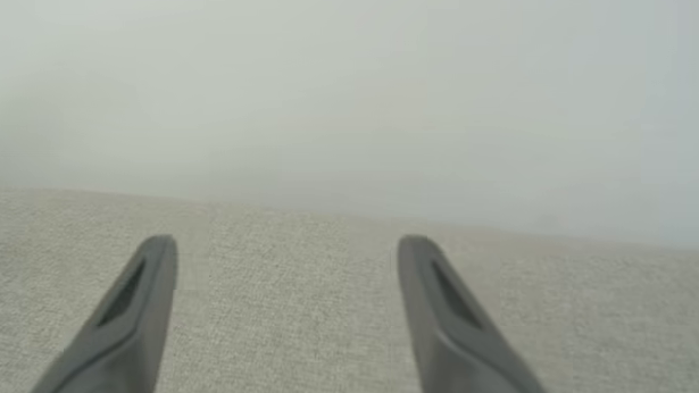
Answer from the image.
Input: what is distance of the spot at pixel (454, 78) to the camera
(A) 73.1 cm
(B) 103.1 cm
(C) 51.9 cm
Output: C
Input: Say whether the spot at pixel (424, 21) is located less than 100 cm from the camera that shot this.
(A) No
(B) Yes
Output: B
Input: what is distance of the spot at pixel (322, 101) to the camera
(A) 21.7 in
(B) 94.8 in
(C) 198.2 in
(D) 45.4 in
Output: A
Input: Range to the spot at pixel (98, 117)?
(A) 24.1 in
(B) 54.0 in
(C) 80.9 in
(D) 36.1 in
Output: A
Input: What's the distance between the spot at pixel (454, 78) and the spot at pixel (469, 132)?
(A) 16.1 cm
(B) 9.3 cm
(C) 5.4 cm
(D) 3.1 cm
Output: C
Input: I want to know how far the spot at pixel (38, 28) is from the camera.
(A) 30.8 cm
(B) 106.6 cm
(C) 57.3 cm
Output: C
